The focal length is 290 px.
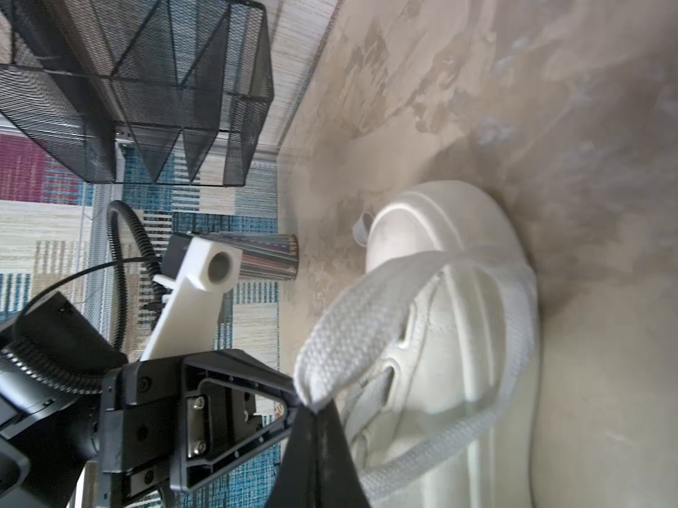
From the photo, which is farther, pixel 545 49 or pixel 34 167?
pixel 34 167

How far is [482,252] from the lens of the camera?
5.18 inches

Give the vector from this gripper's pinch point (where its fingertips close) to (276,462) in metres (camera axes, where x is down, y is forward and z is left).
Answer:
(0.423, 0.595, 0.145)

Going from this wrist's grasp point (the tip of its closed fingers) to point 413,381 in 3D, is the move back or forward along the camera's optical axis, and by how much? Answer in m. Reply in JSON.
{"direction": "forward", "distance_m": 0.041}

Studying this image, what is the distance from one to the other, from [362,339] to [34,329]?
0.710 feet

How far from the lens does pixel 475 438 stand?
12.0cm

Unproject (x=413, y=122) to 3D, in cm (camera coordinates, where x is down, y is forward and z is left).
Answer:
(-9.3, 22.1, -5.5)

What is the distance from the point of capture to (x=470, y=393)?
0.122 metres

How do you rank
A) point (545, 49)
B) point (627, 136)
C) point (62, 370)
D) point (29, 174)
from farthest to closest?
point (29, 174) → point (62, 370) → point (545, 49) → point (627, 136)

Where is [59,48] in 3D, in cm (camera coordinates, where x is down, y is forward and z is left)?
(-25.4, 34.6, 37.0)

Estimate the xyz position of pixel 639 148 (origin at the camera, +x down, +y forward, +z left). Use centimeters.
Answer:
(-3.5, 10.9, -10.5)

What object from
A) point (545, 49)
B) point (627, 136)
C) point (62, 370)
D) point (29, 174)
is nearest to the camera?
point (627, 136)

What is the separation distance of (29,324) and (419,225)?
0.237 meters

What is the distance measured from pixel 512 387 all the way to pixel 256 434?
12.5 cm

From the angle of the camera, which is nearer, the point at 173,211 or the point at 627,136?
the point at 627,136

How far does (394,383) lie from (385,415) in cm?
1.4

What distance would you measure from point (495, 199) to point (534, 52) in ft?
0.212

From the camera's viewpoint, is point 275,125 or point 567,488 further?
point 275,125

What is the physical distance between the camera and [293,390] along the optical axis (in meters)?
0.152

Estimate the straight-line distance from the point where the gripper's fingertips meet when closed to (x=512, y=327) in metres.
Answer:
0.090

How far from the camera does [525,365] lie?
0.131 metres

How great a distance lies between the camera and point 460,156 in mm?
180

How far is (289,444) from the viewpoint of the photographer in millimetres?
72

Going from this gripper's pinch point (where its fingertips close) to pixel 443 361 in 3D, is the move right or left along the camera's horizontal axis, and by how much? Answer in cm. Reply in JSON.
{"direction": "right", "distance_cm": 5.3}

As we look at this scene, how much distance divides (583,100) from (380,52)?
0.192 meters

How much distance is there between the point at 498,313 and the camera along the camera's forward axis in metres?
0.127

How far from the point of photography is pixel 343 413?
149 millimetres
